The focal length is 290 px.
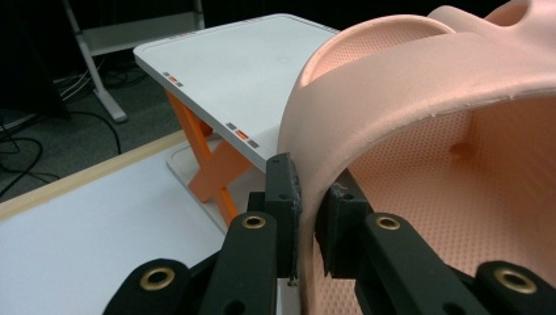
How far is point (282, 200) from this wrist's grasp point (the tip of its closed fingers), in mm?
37

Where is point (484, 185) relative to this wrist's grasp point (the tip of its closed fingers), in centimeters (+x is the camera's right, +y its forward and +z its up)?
(11.7, 6.0, -1.0)

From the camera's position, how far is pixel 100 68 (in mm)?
1949

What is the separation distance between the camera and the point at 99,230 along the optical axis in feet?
1.113

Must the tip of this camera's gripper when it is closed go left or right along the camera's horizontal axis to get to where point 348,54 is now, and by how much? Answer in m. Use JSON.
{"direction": "right", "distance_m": 0.031}

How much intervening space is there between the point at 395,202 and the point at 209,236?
0.770ft

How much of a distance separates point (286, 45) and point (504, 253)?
0.949ft

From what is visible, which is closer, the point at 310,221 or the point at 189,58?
the point at 310,221

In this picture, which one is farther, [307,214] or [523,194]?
[523,194]

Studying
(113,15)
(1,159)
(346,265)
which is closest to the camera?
(346,265)

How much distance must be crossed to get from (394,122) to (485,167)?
0.143 meters

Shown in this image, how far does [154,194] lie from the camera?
383mm

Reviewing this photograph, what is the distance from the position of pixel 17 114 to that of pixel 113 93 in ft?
1.647

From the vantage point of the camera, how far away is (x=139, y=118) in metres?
1.665

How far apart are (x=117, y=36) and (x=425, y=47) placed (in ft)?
6.768

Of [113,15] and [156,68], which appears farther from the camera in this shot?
[113,15]

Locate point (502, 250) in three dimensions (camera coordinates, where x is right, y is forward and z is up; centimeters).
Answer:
(12.2, 15.3, -5.0)

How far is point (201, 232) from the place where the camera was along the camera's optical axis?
344 millimetres

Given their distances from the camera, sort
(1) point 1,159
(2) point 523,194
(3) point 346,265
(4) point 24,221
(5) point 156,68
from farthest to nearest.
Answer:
(1) point 1,159 > (4) point 24,221 > (5) point 156,68 > (2) point 523,194 > (3) point 346,265

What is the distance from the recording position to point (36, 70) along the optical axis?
4.084 feet

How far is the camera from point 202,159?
0.941ft

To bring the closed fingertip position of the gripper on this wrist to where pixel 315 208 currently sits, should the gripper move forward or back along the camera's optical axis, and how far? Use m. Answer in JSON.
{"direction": "back", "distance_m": 0.029}

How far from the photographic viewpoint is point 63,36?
172.9cm

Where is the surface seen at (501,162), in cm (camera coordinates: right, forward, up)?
(13.3, 16.8, -0.3)

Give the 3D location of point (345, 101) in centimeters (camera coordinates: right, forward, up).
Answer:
(2.1, 8.8, 1.7)

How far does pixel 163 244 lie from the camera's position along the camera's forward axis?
330 millimetres

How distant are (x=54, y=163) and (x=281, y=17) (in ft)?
4.781
